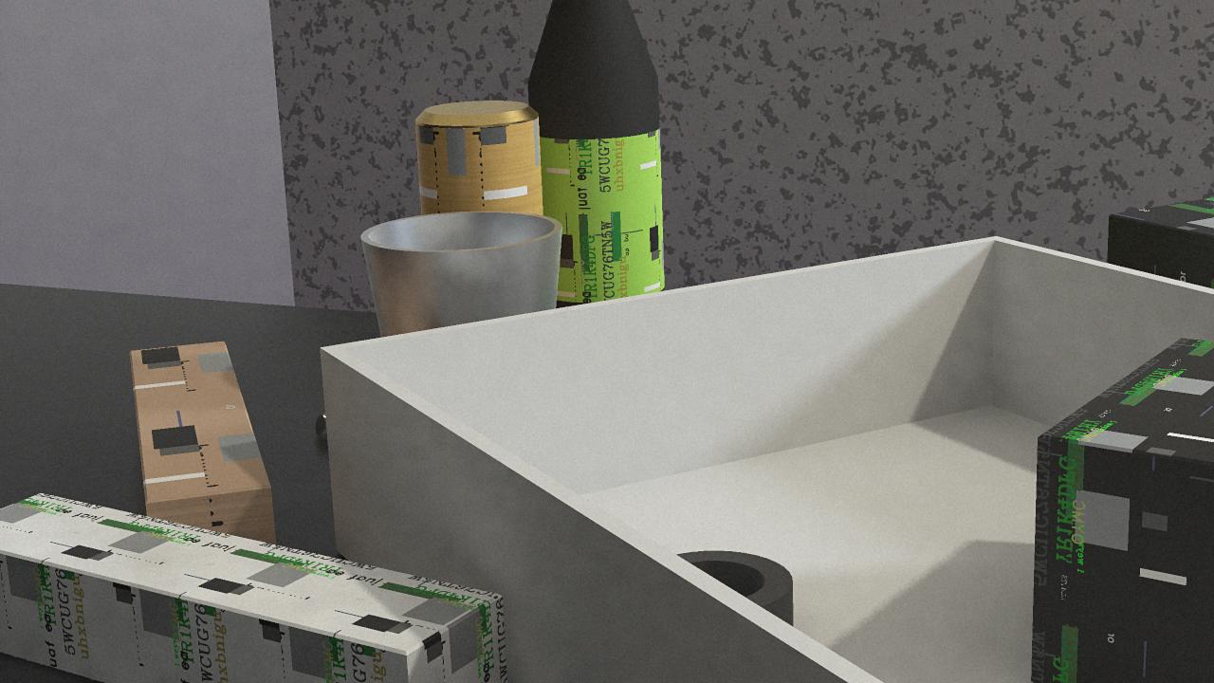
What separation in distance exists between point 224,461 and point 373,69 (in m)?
0.77

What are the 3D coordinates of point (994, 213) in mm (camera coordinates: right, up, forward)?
(257, 85, 1186)

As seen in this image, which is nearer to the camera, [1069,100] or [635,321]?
[635,321]

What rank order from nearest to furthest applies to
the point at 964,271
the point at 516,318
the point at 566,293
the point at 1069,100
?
1. the point at 516,318
2. the point at 964,271
3. the point at 566,293
4. the point at 1069,100

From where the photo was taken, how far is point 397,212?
4.517ft

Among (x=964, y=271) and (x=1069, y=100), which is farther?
(x=1069, y=100)

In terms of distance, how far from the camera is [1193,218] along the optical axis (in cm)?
77.1

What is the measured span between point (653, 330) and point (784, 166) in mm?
585

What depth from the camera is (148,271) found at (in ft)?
11.61

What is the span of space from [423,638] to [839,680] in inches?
6.06

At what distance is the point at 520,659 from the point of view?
1.646 feet

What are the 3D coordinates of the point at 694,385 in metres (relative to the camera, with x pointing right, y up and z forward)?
(0.034, -0.017, 0.689)

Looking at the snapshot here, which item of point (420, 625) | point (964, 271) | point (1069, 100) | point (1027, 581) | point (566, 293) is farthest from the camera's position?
point (1069, 100)

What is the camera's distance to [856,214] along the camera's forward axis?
1.23 m

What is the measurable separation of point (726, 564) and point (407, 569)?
0.10 meters

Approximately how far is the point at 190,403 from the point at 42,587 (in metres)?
0.16

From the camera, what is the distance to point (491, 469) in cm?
49.8

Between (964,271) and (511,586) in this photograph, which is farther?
(964,271)

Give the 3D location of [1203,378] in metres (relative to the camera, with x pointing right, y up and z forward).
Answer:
(0.178, -0.011, 0.534)

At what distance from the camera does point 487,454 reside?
499mm

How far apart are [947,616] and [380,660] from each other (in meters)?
0.18

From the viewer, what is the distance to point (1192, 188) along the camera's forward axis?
3.706 ft

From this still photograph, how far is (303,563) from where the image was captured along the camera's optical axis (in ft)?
1.75
